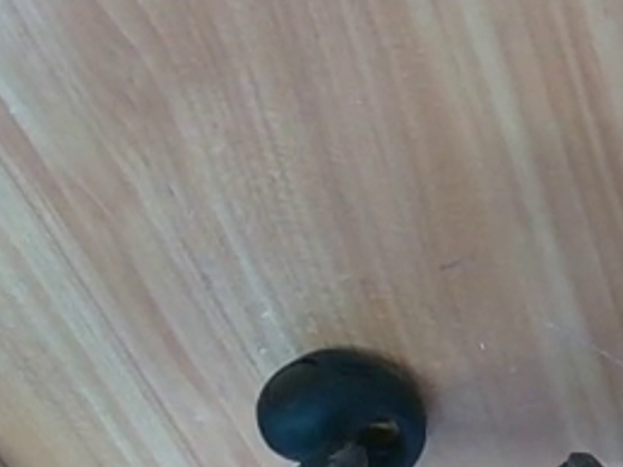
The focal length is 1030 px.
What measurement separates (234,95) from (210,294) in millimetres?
34

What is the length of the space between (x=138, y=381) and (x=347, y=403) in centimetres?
4.0

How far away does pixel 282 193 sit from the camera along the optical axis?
0.140m

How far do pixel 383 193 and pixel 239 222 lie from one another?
0.072 feet

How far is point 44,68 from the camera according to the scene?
14.1 centimetres

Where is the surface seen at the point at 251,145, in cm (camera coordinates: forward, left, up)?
(13.8, 0.7, 1.1)

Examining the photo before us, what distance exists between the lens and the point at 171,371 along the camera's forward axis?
168 mm

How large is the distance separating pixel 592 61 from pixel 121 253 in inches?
2.94

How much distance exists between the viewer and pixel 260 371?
0.529 ft

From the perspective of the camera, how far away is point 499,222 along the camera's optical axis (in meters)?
0.132

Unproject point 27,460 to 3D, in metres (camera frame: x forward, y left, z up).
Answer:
(0.193, 0.050, -0.041)

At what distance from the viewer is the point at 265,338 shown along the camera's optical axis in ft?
0.515

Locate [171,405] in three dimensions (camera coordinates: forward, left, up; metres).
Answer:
(0.172, 0.022, -0.028)

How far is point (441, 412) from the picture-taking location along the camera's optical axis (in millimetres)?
154

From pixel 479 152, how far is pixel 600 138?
15 mm

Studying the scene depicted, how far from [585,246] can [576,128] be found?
17mm

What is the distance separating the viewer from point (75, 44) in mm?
138

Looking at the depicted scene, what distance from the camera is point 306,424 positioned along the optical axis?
5.92 inches
